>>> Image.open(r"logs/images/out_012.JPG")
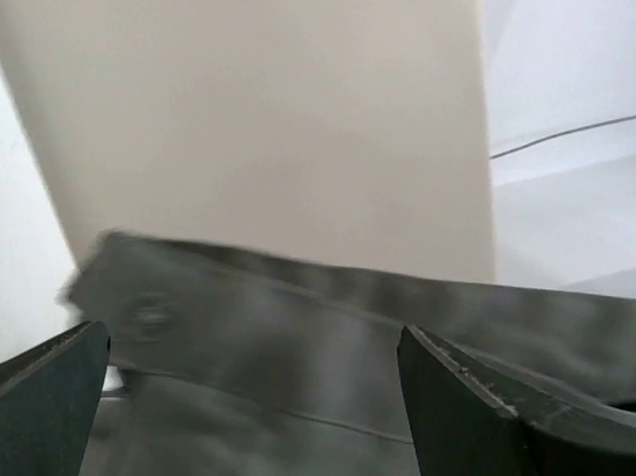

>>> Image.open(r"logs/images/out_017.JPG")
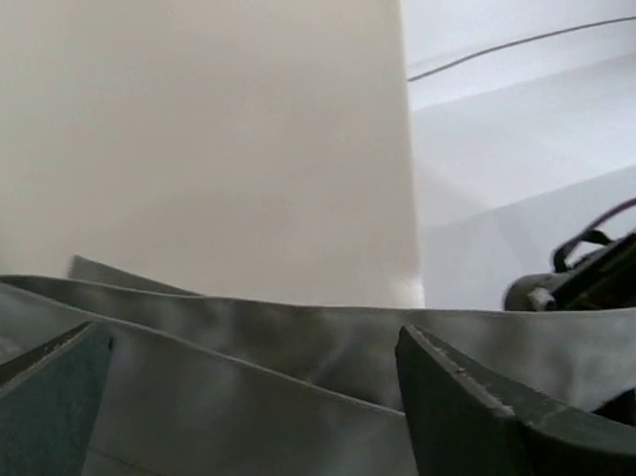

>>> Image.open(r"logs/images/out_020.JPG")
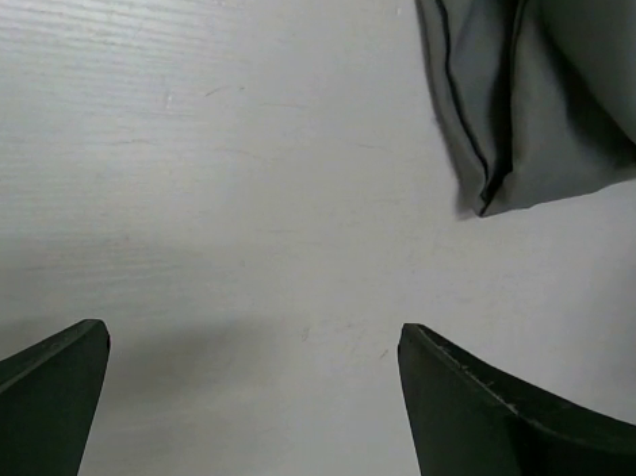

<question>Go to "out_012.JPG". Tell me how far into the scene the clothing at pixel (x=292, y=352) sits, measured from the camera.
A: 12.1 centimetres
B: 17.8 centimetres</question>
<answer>B</answer>
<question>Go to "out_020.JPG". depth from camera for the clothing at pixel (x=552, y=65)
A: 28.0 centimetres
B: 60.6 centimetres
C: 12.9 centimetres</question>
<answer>A</answer>
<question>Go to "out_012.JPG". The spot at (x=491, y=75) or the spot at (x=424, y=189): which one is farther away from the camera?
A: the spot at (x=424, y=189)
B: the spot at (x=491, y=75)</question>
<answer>B</answer>
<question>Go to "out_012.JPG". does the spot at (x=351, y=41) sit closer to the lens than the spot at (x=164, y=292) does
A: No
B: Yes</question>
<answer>A</answer>
